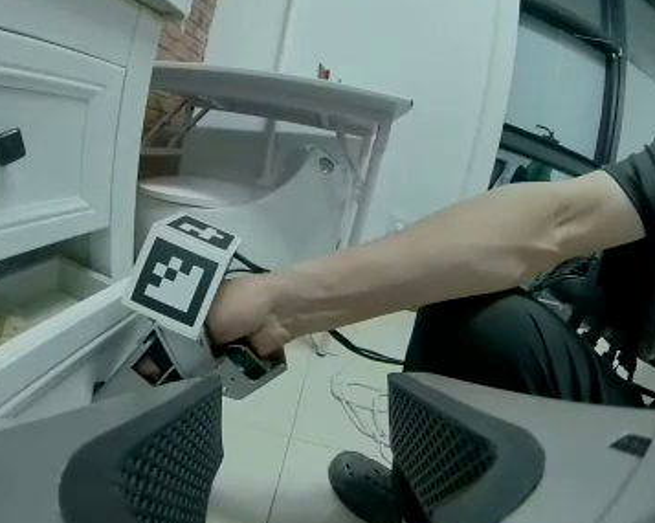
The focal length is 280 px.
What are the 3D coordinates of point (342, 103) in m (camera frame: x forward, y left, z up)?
(0.543, -0.035, 0.340)

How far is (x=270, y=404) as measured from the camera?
1.992ft

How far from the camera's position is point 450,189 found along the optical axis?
3.565ft

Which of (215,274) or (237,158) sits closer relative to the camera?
(215,274)

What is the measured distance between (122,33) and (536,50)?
2.000 meters

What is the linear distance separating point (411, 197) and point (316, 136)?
1.520ft

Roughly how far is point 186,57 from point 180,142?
14.68 inches

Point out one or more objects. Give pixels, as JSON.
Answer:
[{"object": "open drawer", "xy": [21, 342]}]

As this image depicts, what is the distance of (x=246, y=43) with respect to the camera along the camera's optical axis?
0.950 metres

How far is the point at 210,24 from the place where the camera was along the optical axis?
2.994 feet

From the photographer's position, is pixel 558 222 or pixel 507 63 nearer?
pixel 558 222

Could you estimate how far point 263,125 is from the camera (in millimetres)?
1037

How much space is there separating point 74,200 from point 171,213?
1.169 feet

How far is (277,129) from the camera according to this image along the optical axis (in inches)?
40.99

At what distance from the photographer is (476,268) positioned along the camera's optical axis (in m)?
0.211

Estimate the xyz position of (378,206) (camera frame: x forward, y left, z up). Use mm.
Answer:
(1131, -216, 228)

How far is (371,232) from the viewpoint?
1.163 m

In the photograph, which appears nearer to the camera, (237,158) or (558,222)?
(558,222)
